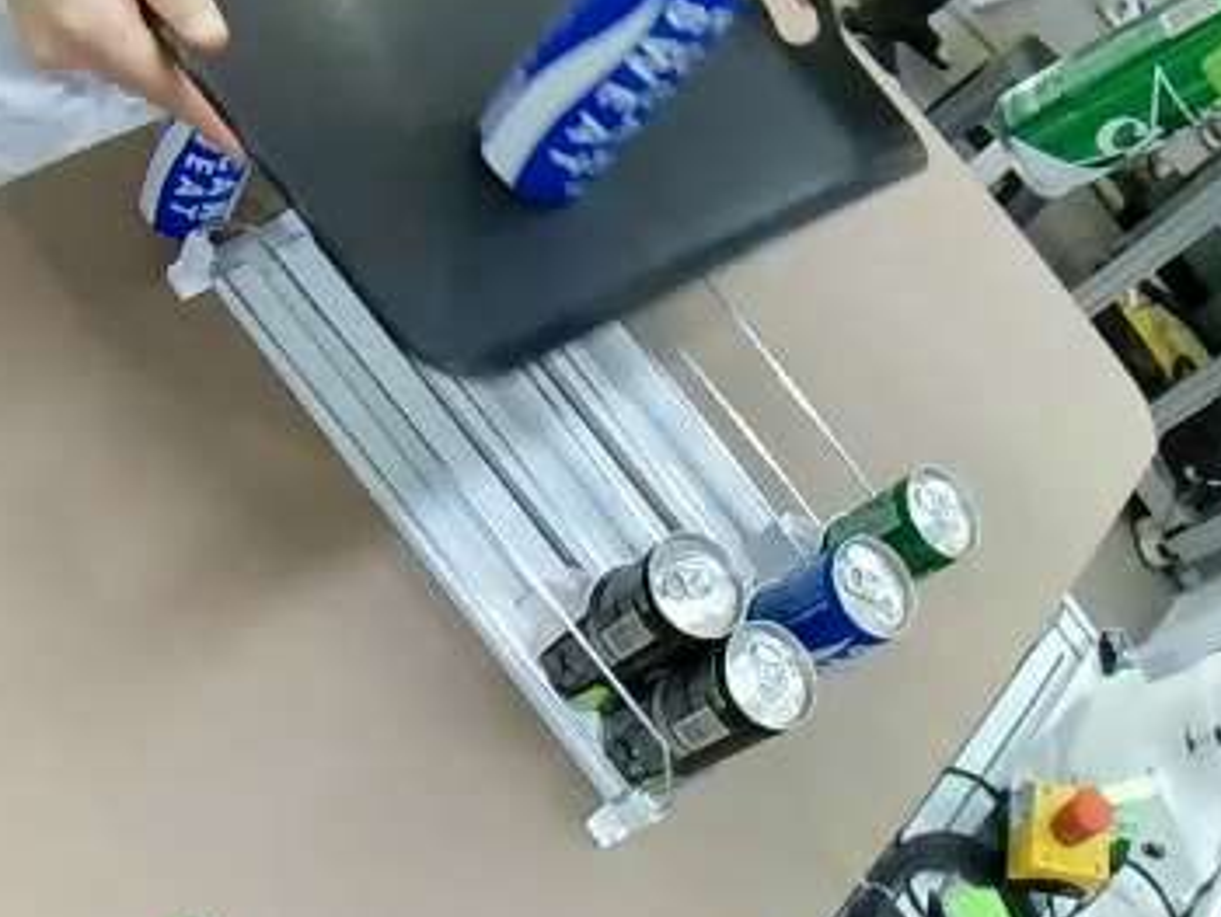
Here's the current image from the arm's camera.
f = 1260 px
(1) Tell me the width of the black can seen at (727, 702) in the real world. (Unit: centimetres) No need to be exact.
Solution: 5
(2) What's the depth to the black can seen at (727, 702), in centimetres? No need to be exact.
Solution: 55
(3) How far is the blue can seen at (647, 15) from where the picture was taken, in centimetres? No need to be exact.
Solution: 47
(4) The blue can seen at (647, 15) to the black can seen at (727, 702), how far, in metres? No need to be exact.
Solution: 0.29
